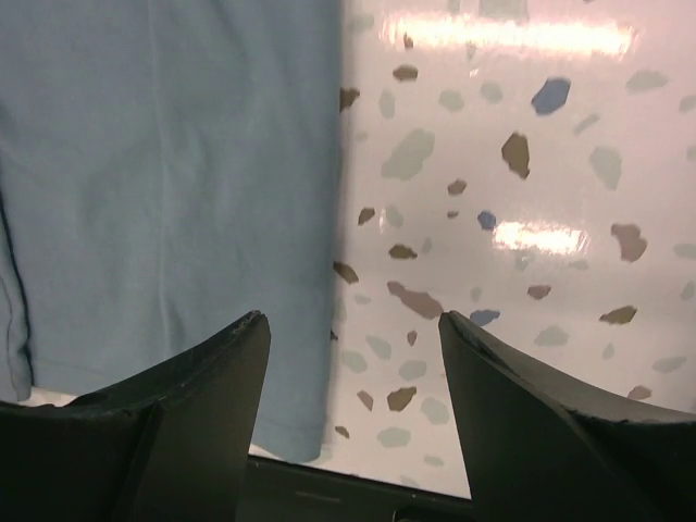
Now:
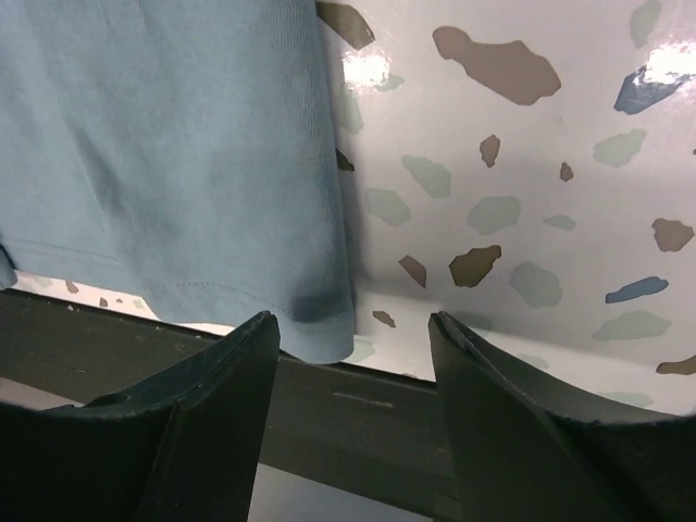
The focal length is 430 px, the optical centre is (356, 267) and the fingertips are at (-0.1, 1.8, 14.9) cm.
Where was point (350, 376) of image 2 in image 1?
[311, 477]
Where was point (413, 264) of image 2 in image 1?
[365, 396]
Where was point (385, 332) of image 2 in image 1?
[342, 442]
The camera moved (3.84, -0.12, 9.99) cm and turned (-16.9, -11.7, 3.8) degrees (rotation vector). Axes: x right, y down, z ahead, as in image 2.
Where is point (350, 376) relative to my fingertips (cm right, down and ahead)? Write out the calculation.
In image 1: (311, 477)
Lens distortion: small
With the camera's turn undone = (311, 477) rotated by (16.9, 11.7, -3.8) degrees = (409, 336)
Disparity in x = 409 - 350 = 59 px
Pixels from centre = 409 - 356 = 53 px
Depth = (focal length * move right - pixels from centre * move ahead) / disparity = (430 * 3.84 - 53 * 9.99) / 59 = (1651.2 - 529.47) / 59 = 1121.73 / 59 = 19.0 cm
Right of the camera = (x - centre x) * depth / focal length = (350 - 356) * 19.0 / 430 = -0.3 cm
Down from the camera = (y - centre y) * depth / focal length = (376 - 267) * 19.0 / 430 = 4.8 cm
Offset = (right, down, depth) - fingertips = (-0.3, 4.8, 19.0) - (-0.1, 1.8, 14.9) = (-0.2, 3.0, 4.1) cm
Between the fingers? no
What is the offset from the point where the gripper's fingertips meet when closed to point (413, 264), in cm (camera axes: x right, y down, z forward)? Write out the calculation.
In image 1: (365, 396)
Lens distortion: small
With the camera's turn undone = (365, 396) rotated by (16.9, 11.7, -3.8) degrees = (457, 263)
Disparity in x = 457 - 413 = 44 px
Pixels from centre = 457 - 356 = 101 px
Depth = (focal length * move right - pixels from centre * move ahead) / disparity = (430 * 3.84 - 101 * 9.99) / 44 = (1651.2 - 1008.99) / 44 = 642.21 / 44 = 14.6 cm
Right of the camera = (x - centre x) * depth / focal length = (413 - 356) * 14.6 / 430 = 1.9 cm
Down from the camera = (y - centre y) * depth / focal length = (264 - 267) * 14.6 / 430 = -0.1 cm
Offset = (right, down, depth) - fingertips = (1.9, -0.1, 14.6) - (-0.1, 1.8, 14.9) = (2.0, -1.9, -0.3) cm
Between the fingers? maybe
